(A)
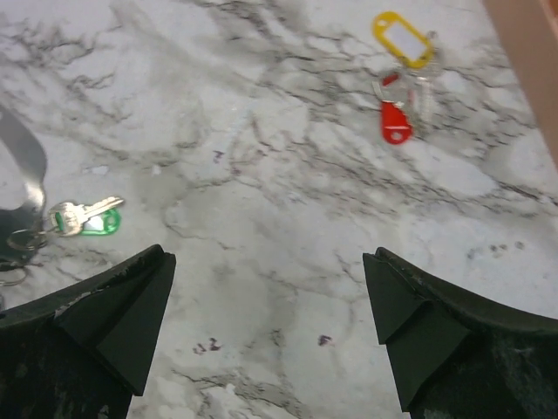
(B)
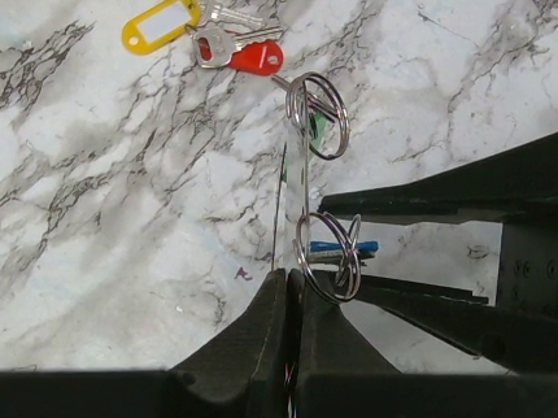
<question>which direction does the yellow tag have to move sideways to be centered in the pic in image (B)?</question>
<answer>Right.</answer>
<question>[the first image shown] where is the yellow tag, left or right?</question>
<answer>Right.</answer>
